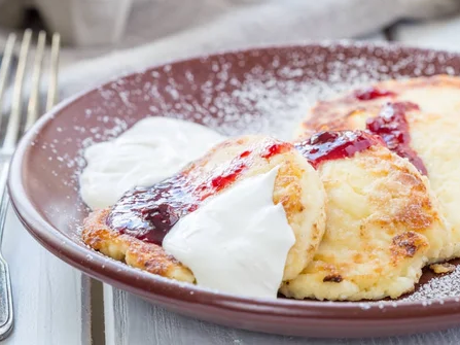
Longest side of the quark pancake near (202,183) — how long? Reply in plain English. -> 71 millimetres or so.
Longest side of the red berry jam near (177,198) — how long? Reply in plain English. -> 58 millimetres or so.
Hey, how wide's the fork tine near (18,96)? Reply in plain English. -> Around 3 millimetres, I'd say.
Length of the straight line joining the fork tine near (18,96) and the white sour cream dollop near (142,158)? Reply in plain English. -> I get 88 millimetres.
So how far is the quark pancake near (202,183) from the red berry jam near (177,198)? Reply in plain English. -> Just about 9 millimetres.
